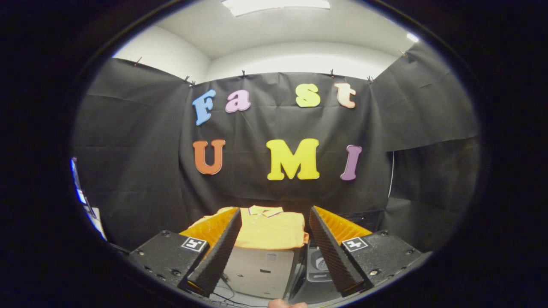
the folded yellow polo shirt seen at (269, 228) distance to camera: 43 cm.
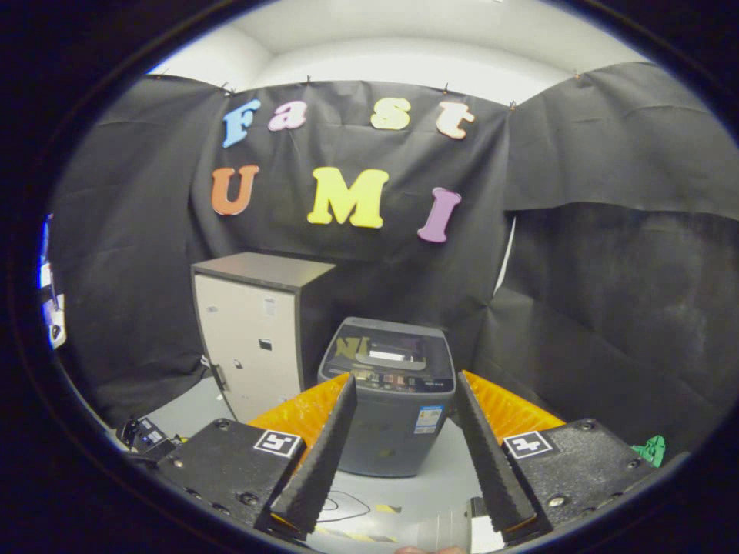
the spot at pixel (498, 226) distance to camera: 100 cm.
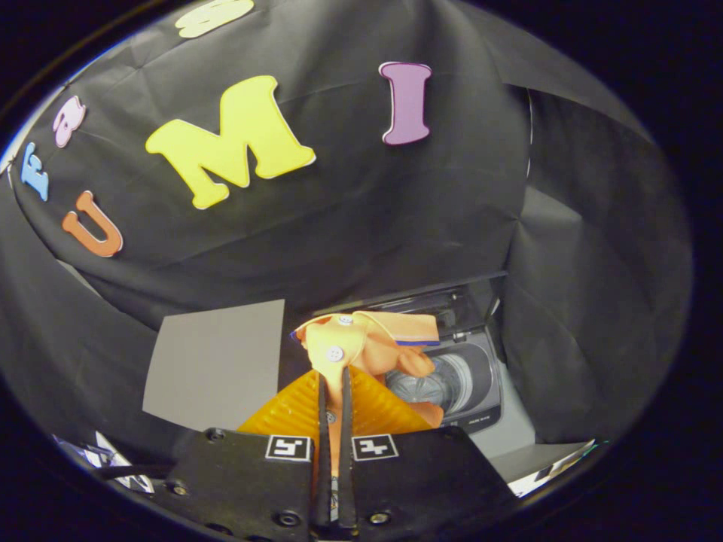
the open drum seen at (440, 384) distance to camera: 47 cm.
